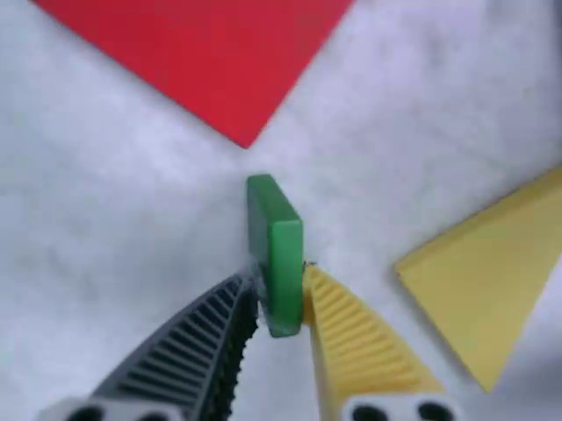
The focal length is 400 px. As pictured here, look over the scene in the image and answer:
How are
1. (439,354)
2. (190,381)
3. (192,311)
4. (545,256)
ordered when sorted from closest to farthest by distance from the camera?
(190,381)
(192,311)
(545,256)
(439,354)

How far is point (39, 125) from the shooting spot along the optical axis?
0.121 m

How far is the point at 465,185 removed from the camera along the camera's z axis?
0.127m

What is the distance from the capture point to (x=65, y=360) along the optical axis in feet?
0.516

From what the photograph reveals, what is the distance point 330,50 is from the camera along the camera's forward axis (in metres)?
0.111

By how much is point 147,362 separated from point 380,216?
0.083m

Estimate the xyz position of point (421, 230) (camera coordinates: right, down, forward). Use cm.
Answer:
(4.7, 0.6, 13.3)

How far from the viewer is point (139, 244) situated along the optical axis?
13.6 cm

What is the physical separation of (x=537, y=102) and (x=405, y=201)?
0.047 m

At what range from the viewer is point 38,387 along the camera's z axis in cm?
16.3

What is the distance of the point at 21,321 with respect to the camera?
15.0cm

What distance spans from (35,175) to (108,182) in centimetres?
2.3

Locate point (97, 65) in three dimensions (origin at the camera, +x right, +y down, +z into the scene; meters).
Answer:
(-0.052, -0.042, 0.114)

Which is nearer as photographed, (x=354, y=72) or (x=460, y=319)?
(x=354, y=72)

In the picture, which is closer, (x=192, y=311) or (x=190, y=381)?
(x=190, y=381)

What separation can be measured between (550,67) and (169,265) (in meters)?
0.132

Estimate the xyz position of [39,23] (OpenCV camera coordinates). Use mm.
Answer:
(-67, -52, 110)

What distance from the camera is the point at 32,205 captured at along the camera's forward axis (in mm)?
131

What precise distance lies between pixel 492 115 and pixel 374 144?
3.5 centimetres

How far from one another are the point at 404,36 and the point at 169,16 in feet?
0.206

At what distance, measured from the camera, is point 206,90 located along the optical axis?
0.108 meters

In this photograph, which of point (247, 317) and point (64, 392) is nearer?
point (247, 317)

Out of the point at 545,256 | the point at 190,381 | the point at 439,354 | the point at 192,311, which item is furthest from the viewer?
the point at 439,354
